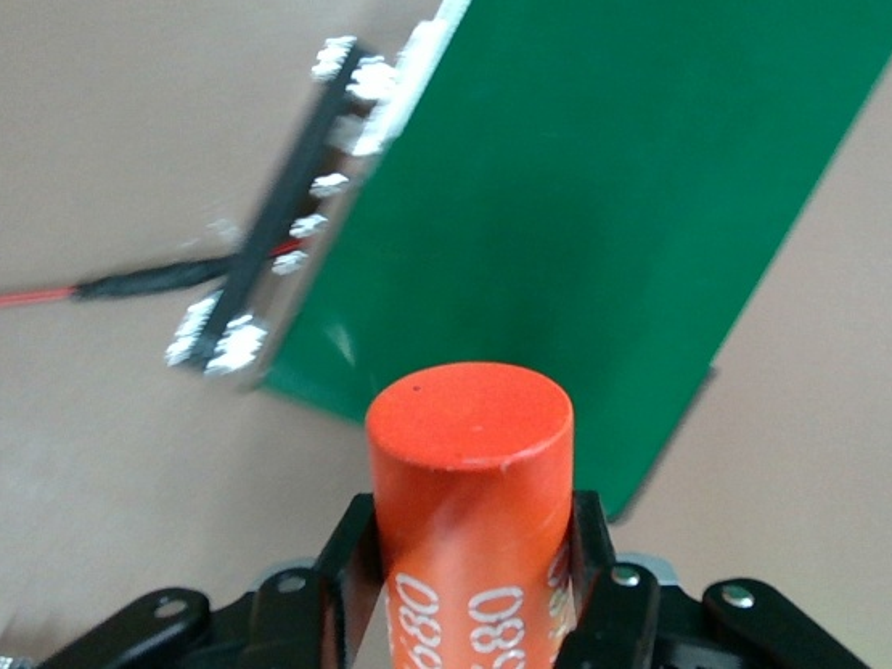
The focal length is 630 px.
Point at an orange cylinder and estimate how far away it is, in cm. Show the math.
Position in the image: (470, 439)
Opposite edges: (376, 515), (569, 515)
Size in pixels = 569 − 376 = 193 px
Real size ≈ 4.1 cm
Depth = focal length × real size ÷ size in pixels = 630 × 4.1 ÷ 193 = 13.4 cm
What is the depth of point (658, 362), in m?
0.240
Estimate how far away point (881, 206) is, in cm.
33.5
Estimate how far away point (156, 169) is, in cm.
24.3
